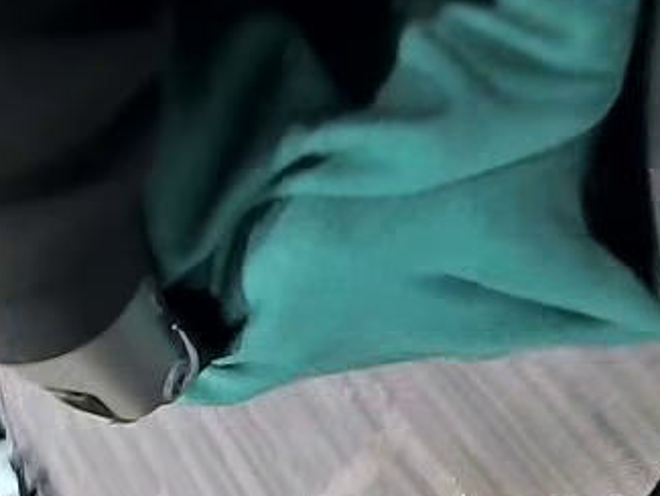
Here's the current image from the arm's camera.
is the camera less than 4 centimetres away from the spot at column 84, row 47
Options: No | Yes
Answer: No
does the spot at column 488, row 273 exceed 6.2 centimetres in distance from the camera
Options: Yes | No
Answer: Yes
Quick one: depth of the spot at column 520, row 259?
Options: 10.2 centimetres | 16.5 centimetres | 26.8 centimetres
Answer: 10.2 centimetres
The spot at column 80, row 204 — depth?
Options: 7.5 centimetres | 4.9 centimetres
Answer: 7.5 centimetres
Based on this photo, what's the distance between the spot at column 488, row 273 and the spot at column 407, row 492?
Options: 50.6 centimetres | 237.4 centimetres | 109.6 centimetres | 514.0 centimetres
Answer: 109.6 centimetres
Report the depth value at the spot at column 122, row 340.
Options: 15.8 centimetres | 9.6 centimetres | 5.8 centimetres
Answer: 9.6 centimetres
